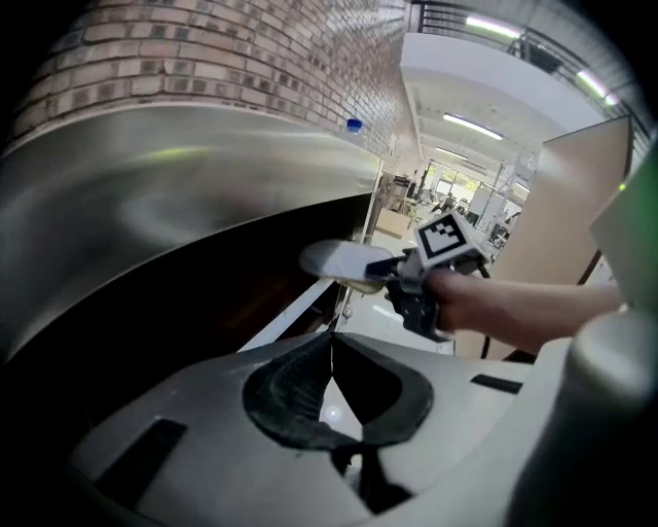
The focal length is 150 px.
| the spot at [332, 128] distance from viewpoint | 82.1 cm. |
| lens-to-spot at [346, 318] distance | 102.7 cm. |
| extra depth of the spot at [342, 289] over the spot at [290, 125] | 46.1 cm. |
| proximity winner the spot at [392, 152] vs the spot at [311, 154] | The spot at [311, 154]. |
| 3D distance between the spot at [392, 152] and the spot at [290, 125] | 268.4 cm. |
